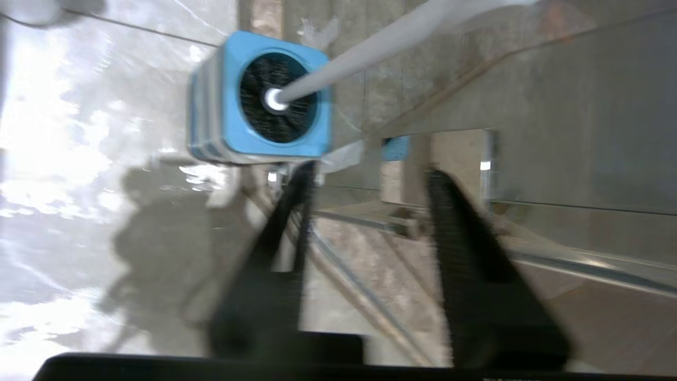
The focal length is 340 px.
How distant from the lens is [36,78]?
13.35 inches

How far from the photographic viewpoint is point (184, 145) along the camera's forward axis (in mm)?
420

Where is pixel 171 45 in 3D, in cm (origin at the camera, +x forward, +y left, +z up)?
(40.7, 20.1, 17.5)

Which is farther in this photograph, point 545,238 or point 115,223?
point 115,223

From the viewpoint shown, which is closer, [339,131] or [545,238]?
[545,238]

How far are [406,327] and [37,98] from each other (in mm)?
603

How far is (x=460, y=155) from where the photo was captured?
23.0cm

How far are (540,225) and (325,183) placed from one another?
0.720 ft

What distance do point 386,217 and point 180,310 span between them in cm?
31.3

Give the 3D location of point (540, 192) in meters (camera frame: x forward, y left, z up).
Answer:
(0.194, -0.116, -0.001)

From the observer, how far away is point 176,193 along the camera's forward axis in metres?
0.418

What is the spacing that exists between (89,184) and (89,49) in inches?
5.72

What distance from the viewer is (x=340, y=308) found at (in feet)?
1.895

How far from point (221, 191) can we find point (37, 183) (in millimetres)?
187

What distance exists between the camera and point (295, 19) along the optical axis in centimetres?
44.2

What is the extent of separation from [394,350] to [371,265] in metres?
0.174

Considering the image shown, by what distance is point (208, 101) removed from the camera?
31.7cm

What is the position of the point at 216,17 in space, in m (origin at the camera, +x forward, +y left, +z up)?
(0.435, 0.158, 0.223)

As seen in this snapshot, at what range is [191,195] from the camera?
0.429 metres

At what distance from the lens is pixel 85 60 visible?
0.361 meters

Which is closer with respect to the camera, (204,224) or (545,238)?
(545,238)
